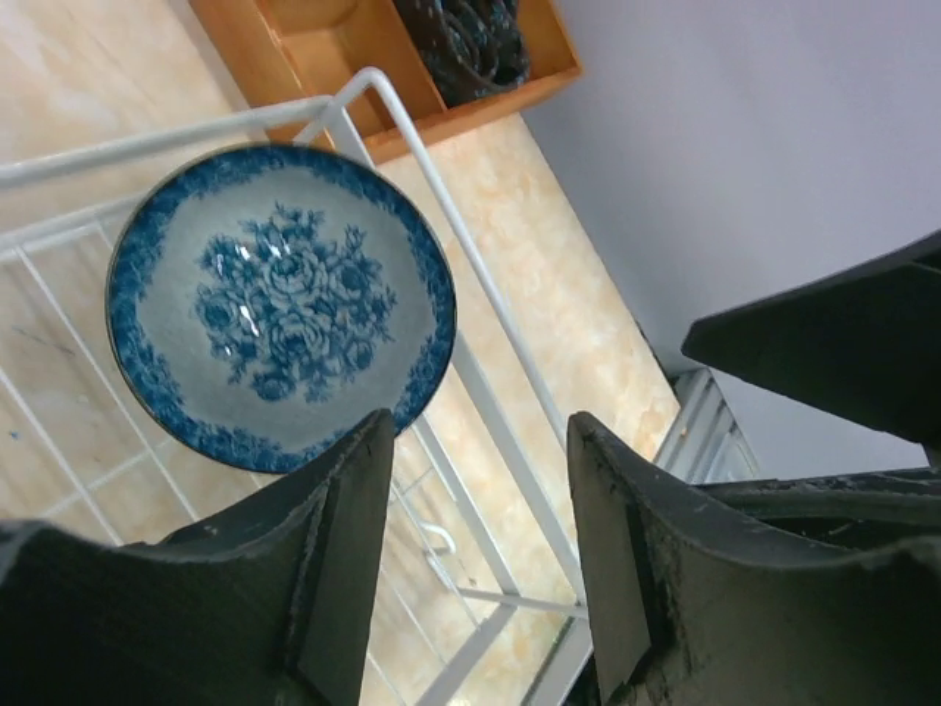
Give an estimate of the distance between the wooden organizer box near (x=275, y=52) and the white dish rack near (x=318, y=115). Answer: 3.6 inches
